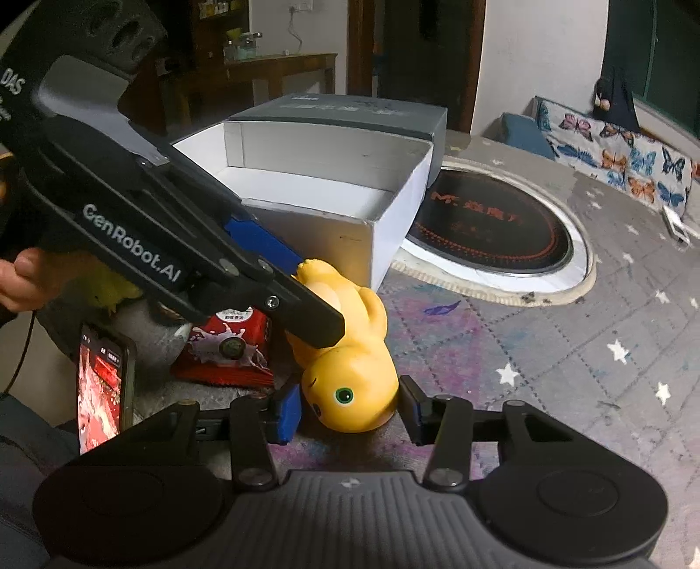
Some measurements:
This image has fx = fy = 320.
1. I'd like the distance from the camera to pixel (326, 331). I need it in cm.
12.7cm
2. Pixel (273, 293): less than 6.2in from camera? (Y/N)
Y
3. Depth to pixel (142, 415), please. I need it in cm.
15.7cm
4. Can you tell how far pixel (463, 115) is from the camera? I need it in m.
1.831m
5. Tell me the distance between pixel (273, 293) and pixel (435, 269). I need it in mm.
182mm
